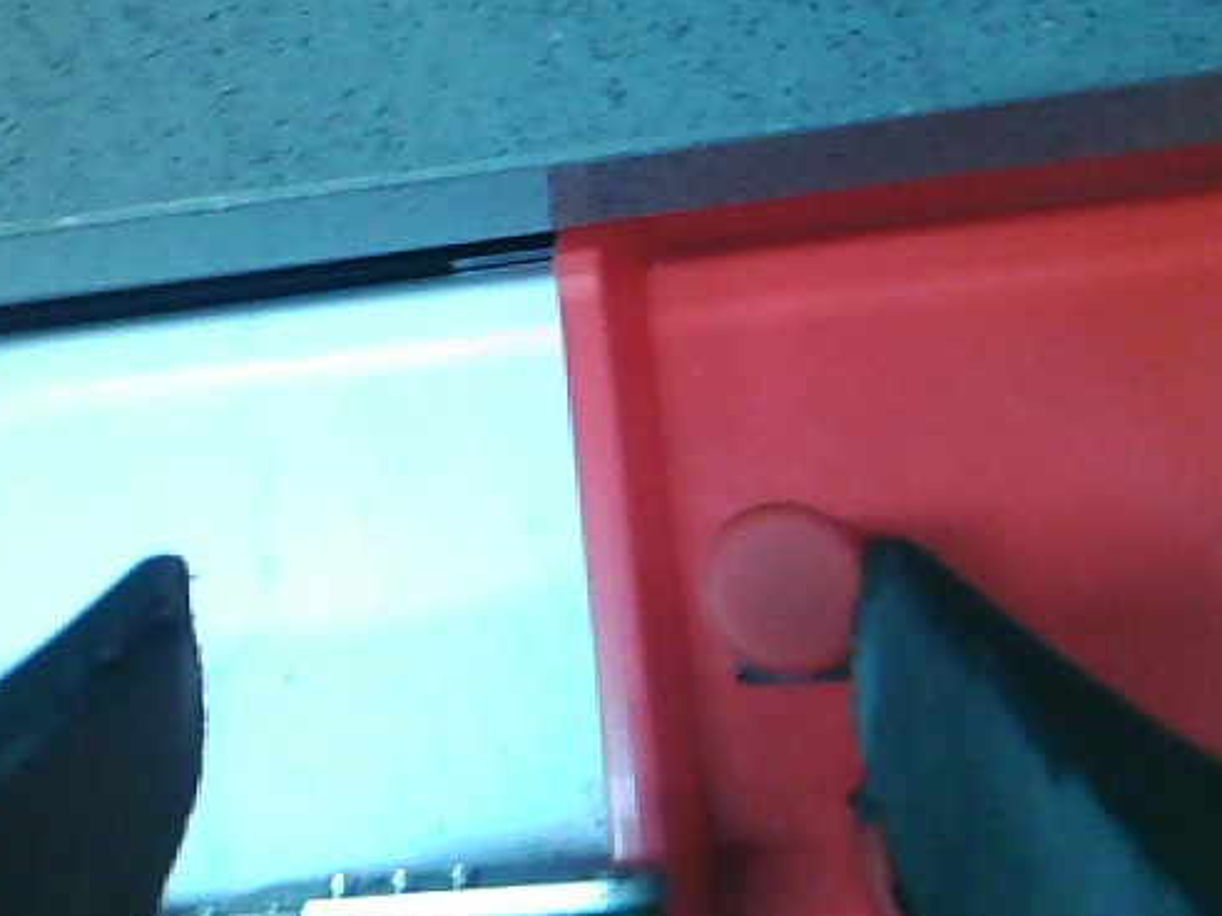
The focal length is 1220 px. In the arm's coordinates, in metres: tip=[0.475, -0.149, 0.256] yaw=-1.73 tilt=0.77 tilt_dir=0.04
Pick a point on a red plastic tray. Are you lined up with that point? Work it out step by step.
Red plastic tray: at (1051, 374)
Going straight down, the gripper lands at: (715, 751)
Offset right in the image ~ 0.100 m
Offset up in the image ~ 0.097 m
Image right, in the arm's axes = (cos(yaw), sin(yaw)) = (cos(-1.73), sin(-1.73)) = (-0.159, -0.987)
Image up, in the arm's axes = (-sin(yaw), cos(yaw)) = (0.987, -0.159)
Move = offset right * image right + offset up * image up = 0.100 * (-0.159, -0.987) + 0.097 * (0.987, -0.159) = (0.080, -0.114) m
New position = tip + move = (0.475, -0.149) + (0.080, -0.114) = (0.555, -0.263) m
Distance to move = sqrt(0.080**2 + (-0.114)**2) = 0.139 m
Lined up (within 0.02 m)? 0.139 >= 0.02, so no
